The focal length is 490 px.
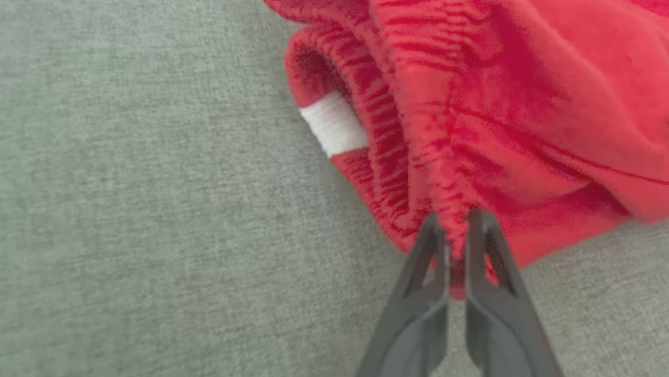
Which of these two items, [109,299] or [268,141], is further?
[268,141]

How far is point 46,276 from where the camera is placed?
0.12 metres

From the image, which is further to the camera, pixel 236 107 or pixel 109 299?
pixel 236 107

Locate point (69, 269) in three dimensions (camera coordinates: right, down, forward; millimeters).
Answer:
(-56, 17, 119)

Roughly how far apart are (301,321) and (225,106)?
63mm

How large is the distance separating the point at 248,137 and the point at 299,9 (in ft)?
0.12

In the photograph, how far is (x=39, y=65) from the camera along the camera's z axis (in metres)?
0.14

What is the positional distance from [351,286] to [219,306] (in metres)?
0.03

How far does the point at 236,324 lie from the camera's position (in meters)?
0.12

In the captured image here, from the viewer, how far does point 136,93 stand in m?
0.14

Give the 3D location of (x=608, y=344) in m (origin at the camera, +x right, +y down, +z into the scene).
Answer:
(0.073, 0.043, 0.121)

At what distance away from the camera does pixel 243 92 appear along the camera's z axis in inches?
5.73

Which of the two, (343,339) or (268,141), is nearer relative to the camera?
(343,339)

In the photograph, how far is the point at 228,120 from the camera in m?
0.14

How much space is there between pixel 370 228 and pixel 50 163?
7.7 cm

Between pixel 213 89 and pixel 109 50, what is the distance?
0.03 m

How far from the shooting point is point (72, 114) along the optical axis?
5.42 inches

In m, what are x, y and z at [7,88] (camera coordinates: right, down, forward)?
(-0.081, -0.026, 0.140)

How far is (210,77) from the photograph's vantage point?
14.7 centimetres

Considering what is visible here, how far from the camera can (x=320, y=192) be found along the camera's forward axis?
13.2cm

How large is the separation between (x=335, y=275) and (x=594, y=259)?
7.6cm
